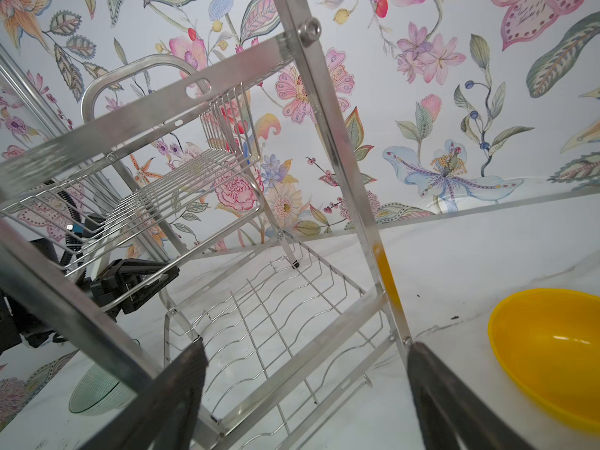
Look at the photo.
Could you estimate how far the yellow bowl at pixel (583, 351) is from the camera? Measure in inches. Digits only. 9.1
I want to know how far the surface at (494, 75) is from the camera. Measure in inches. Digits only. 14.7
The pale green bowl at pixel (96, 389) and the surface at (92, 182): which of them is farther from the lens? surface at (92, 182)
distance from the yellow bowl at pixel (583, 351) to the pale green bowl at pixel (96, 389)? Measure in inches. Digits only. 26.5
Depth estimate for the surface at (433, 89), please. Measure in inches. Digits only. 16.1
How much distance lies between the surface at (494, 75) and the surface at (75, 415), point to point? Measure in inches. Digits only. 35.1
Between the surface at (559, 255) and the surface at (191, 360), what's closest to the camera? surface at (191, 360)
What's the as-the-crow-flies distance from the surface at (92, 182) to the surface at (559, 255)? Measure in inches. Digits only. 41.7
